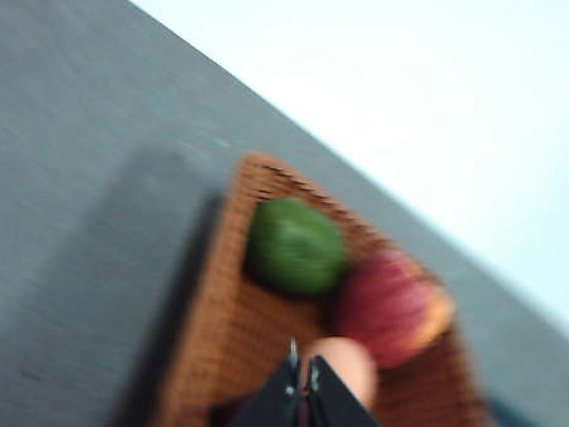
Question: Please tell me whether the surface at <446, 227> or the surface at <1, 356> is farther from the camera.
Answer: the surface at <446, 227>

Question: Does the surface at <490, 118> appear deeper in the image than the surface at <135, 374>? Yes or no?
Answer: yes

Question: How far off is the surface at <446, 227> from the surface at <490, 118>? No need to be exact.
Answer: about 6 inches

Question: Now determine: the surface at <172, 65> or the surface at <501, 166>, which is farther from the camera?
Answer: the surface at <501, 166>

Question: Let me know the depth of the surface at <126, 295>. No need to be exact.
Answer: about 12 inches

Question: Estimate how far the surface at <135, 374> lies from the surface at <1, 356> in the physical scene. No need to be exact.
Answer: about 2 inches

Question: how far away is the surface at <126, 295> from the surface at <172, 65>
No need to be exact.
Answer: about 14 inches

